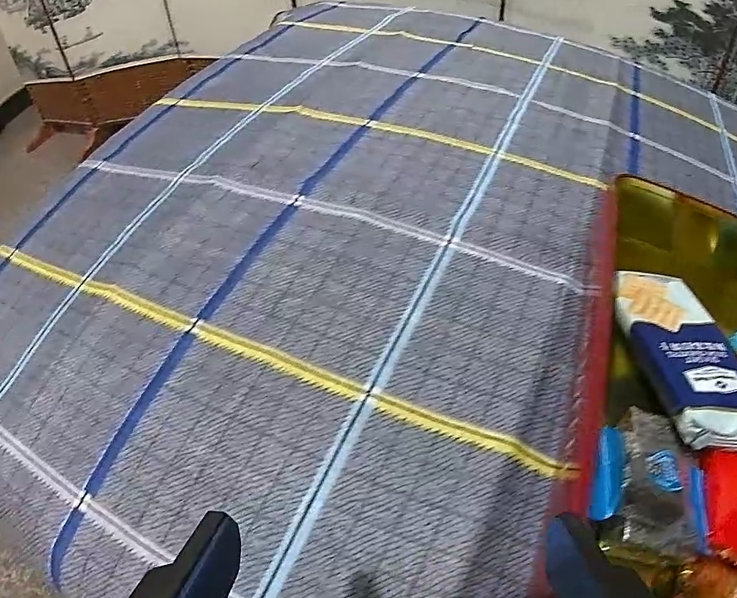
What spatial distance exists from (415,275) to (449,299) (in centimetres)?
2.5

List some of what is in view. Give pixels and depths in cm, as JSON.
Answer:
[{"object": "tin", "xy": [668, 209], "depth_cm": 25.2}, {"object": "plaid tablecloth", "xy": [276, 265], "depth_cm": 27.9}]

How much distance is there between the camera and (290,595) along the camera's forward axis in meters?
0.16

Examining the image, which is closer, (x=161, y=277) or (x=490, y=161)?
(x=161, y=277)

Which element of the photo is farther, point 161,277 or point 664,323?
point 161,277

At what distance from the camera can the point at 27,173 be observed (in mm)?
1688

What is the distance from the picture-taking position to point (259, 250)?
28.8 centimetres

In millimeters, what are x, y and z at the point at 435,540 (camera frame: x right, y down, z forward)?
(27, 96, 176)

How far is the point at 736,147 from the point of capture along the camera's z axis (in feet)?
1.27

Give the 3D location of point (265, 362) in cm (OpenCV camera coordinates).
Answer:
(-5.1, 3.1, 23.5)

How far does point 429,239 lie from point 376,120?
15.1cm

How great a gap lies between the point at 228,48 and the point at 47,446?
4.544 ft

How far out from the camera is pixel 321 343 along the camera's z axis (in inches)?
9.50

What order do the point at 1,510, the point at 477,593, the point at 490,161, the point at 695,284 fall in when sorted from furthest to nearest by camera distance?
the point at 490,161, the point at 695,284, the point at 1,510, the point at 477,593

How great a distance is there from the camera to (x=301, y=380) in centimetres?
22.8

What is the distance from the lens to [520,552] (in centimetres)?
17.1

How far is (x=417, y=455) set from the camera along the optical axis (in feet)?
0.66

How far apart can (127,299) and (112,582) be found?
16.5 cm
